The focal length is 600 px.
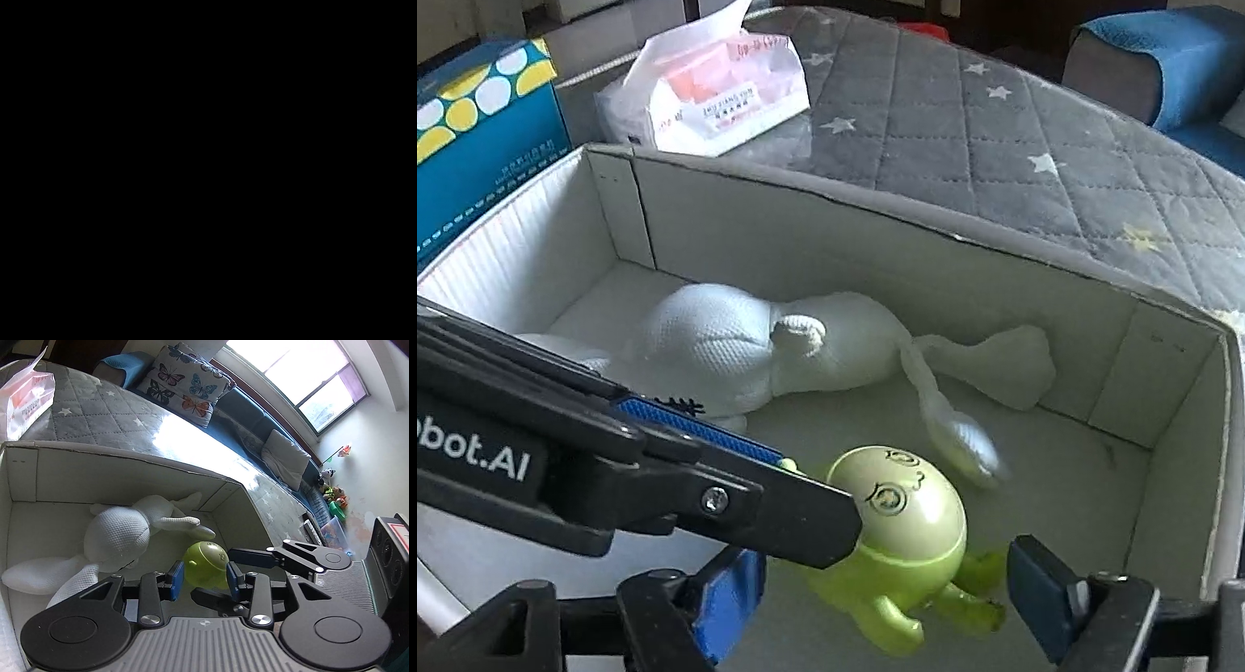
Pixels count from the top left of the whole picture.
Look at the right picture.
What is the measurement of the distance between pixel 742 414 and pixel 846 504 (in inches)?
3.46

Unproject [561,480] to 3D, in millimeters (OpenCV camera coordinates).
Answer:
(-38, 19, 76)

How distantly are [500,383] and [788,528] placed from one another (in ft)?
0.236

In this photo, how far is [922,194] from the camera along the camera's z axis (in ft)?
1.081

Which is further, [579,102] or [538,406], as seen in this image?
[579,102]

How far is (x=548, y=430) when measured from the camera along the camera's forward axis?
0.235 feet

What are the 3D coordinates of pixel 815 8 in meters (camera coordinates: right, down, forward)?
(-0.026, -0.387, 0.630)

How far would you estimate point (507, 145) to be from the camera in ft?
1.183

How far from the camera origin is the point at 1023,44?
213.5 centimetres

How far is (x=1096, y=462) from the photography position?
0.205m

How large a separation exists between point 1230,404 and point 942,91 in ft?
1.173

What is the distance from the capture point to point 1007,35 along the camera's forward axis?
85.71 inches

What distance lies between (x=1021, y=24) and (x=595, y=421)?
2514mm

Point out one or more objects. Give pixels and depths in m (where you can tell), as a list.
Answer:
- blue dotted carton [458, 142]: 0.327 m
- open grey box [1230, 424]: 0.136 m
- tissue pack [717, 93]: 0.357 m
- white knitted rabbit [757, 351]

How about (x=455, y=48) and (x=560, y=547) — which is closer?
(x=560, y=547)

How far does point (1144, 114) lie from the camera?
37.68 inches

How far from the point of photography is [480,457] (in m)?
0.068

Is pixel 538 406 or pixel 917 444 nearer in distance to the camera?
pixel 538 406
